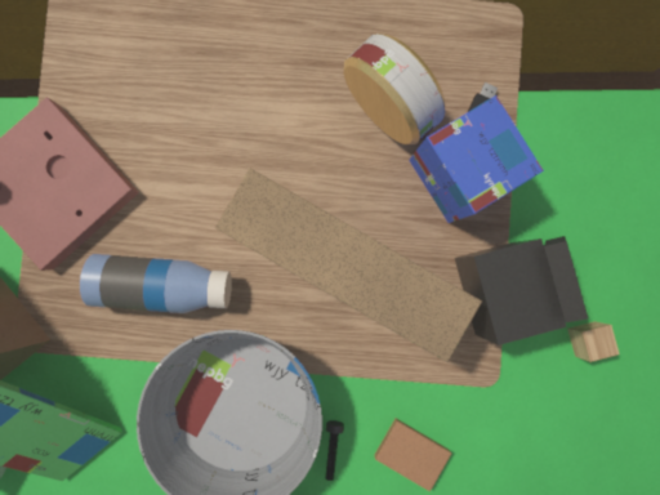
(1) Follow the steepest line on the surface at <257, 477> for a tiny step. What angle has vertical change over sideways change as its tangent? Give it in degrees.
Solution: 74
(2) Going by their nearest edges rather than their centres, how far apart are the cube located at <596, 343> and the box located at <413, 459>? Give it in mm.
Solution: 135
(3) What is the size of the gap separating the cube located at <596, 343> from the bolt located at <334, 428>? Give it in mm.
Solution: 207
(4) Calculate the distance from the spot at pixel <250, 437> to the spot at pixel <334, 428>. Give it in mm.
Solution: 70
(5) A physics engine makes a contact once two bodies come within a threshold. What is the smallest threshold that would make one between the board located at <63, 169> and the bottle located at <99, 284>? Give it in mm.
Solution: 21
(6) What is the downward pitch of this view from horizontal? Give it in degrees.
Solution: 88
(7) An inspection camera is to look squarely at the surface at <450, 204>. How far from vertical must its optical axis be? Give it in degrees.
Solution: 90
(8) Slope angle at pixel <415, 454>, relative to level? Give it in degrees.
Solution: 0
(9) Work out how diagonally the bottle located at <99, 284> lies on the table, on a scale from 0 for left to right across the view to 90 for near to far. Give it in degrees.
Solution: 4
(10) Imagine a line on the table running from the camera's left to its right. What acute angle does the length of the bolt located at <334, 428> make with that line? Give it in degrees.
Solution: 84
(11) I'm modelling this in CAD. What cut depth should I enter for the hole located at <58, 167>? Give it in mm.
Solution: 5
